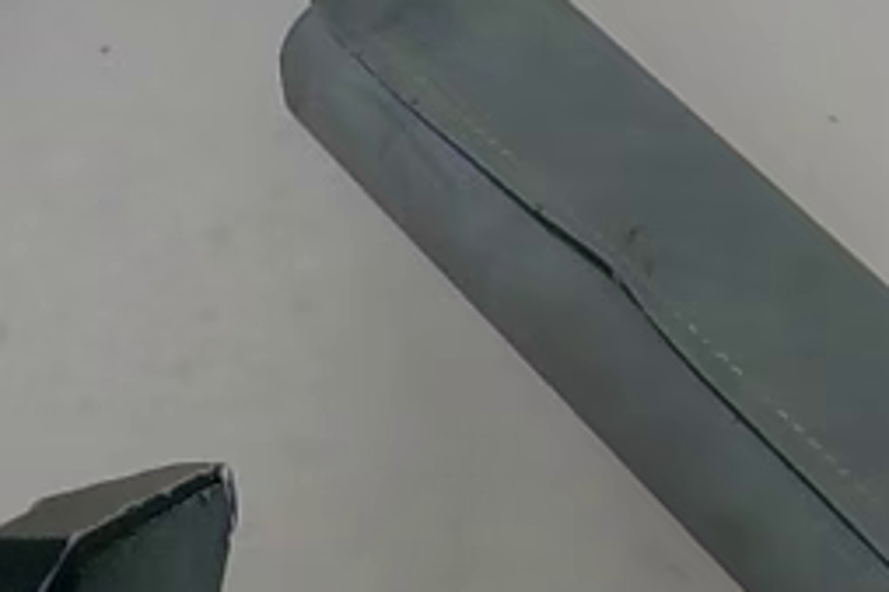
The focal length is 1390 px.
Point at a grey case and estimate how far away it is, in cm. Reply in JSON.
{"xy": [782, 401], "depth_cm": 21.7}
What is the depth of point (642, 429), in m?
0.231
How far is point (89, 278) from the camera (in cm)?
24.0
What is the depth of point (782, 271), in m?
0.233
